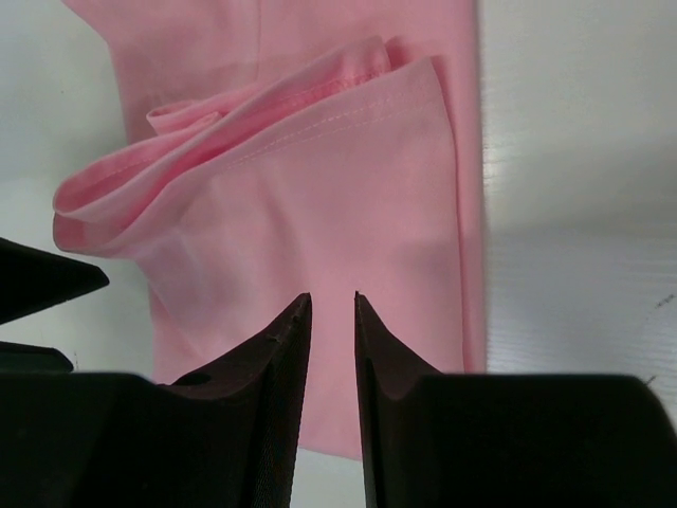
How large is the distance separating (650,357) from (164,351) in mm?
298

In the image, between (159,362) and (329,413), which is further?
(159,362)

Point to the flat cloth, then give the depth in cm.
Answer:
(332, 296), 22.9 cm

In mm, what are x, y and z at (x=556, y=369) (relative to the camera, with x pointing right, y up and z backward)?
(93, -53, -184)

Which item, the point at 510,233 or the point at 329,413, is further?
the point at 329,413

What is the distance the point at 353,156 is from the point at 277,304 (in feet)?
0.318

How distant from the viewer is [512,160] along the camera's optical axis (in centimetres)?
17.2

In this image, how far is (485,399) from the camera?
0.108ft

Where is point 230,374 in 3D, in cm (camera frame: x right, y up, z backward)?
(-2.3, -2.4, -7.9)

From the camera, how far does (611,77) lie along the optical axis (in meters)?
0.150

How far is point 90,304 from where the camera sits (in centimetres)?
34.3

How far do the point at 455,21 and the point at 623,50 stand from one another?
0.063 meters

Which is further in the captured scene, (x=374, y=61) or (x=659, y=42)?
(x=374, y=61)

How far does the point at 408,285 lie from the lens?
206mm

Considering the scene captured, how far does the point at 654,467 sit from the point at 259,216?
0.696 feet

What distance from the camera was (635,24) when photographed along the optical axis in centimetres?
14.3

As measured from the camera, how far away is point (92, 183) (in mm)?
231

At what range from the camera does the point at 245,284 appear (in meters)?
0.245
